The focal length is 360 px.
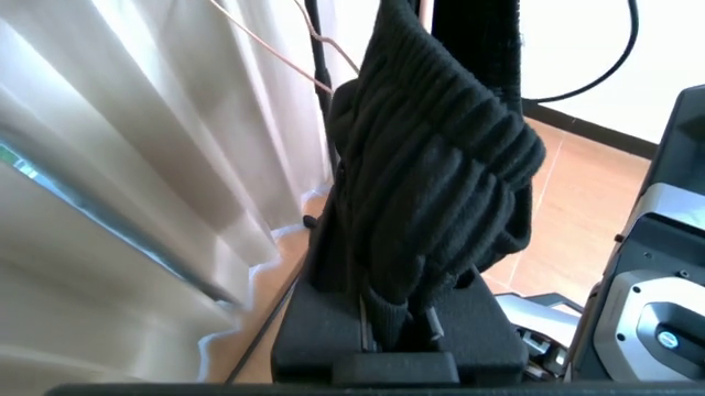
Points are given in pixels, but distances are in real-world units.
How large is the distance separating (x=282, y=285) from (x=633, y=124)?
5.052 ft

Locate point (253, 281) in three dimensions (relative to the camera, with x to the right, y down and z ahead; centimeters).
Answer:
(-36.6, 31.3, 135.8)

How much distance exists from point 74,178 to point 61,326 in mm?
309

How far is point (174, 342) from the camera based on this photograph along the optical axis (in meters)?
1.080

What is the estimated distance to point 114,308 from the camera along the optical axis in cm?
81.9

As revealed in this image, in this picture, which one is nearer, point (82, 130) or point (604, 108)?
point (82, 130)

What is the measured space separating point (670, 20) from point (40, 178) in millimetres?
1701

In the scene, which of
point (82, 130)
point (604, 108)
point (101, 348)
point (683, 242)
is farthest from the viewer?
point (604, 108)

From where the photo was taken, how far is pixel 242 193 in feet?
3.490

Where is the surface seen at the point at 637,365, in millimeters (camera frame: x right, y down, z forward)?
(289, 169, 361)

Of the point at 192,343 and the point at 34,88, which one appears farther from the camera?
the point at 192,343

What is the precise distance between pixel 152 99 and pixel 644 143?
5.750 ft

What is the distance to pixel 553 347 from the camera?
0.989m

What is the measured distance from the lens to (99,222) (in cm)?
66.9

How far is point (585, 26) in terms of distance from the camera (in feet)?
4.186

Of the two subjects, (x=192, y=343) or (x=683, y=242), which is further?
(x=192, y=343)

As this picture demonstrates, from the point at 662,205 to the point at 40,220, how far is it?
2.920ft

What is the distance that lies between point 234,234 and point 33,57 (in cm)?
70.6

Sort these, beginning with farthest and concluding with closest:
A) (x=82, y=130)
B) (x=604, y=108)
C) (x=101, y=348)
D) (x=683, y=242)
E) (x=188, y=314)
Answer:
1. (x=604, y=108)
2. (x=188, y=314)
3. (x=101, y=348)
4. (x=82, y=130)
5. (x=683, y=242)

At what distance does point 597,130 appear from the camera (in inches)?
60.11

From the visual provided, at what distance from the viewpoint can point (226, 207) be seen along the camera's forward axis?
38.45 inches

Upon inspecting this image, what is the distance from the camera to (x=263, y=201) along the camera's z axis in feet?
3.975

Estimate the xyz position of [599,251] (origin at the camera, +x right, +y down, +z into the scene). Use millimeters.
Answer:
(916, 195, 1314)
